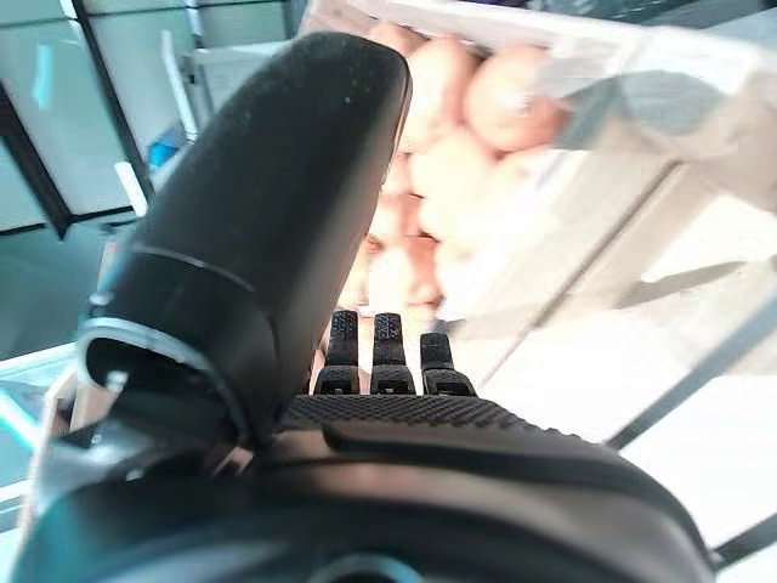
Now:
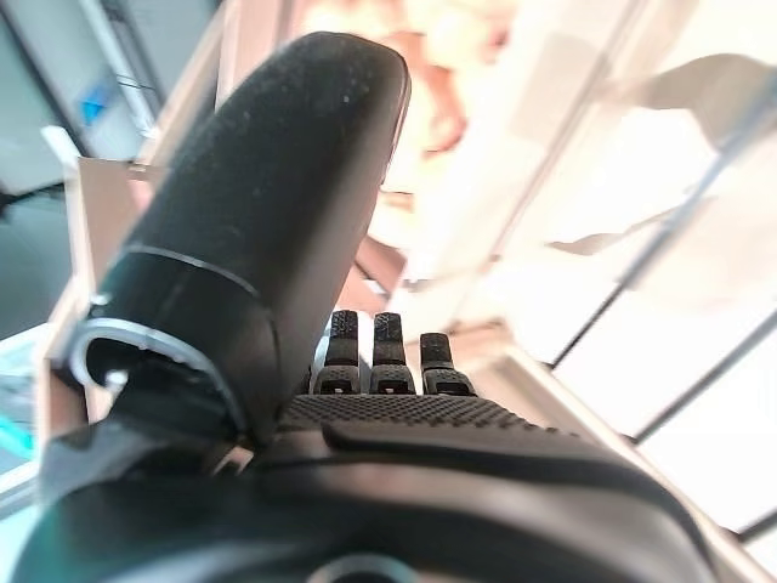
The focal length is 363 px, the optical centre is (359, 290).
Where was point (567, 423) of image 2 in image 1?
out of view
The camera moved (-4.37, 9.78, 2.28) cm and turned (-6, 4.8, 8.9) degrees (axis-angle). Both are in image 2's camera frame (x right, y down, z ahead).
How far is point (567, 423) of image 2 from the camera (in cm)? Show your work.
In image 1: out of view, so can't triangulate
Estimated depth ≈ 24.9 cm
